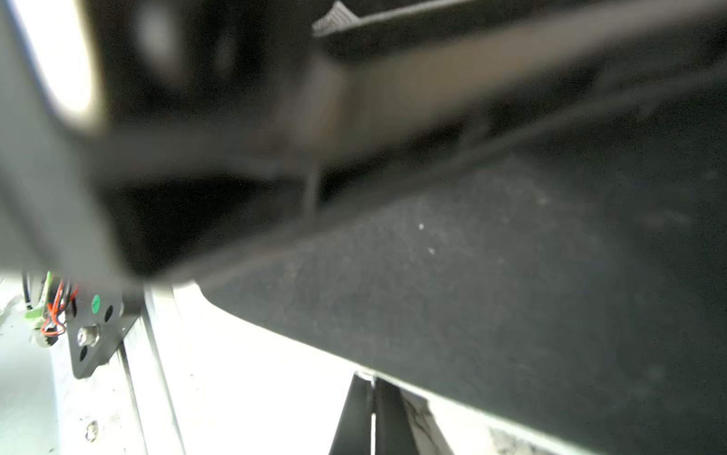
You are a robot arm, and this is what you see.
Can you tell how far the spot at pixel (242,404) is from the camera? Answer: 140 mm
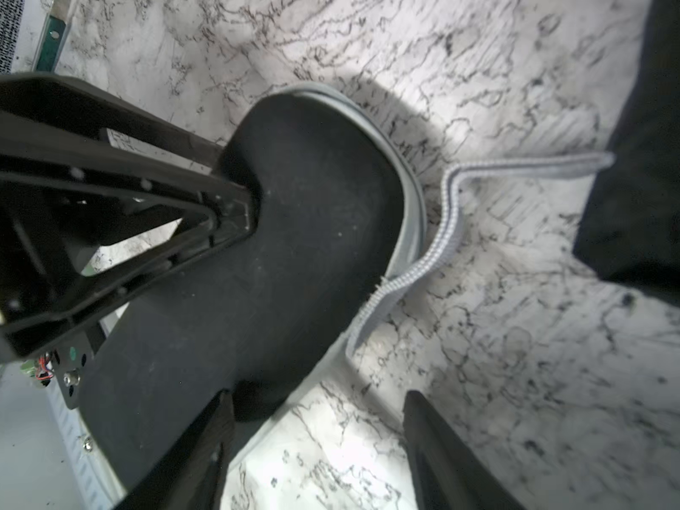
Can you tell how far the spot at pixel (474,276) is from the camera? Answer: 104 mm
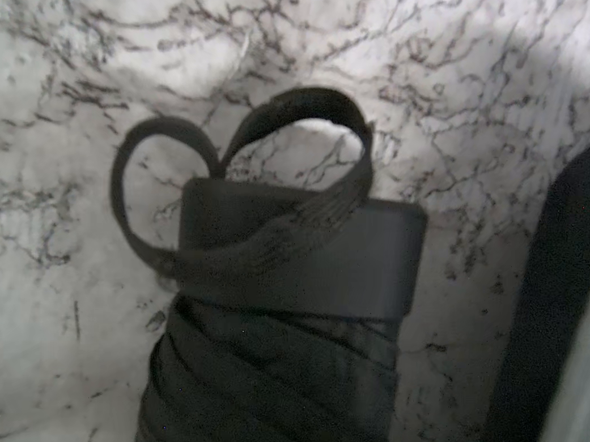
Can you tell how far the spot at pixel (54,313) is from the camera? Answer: 85 mm
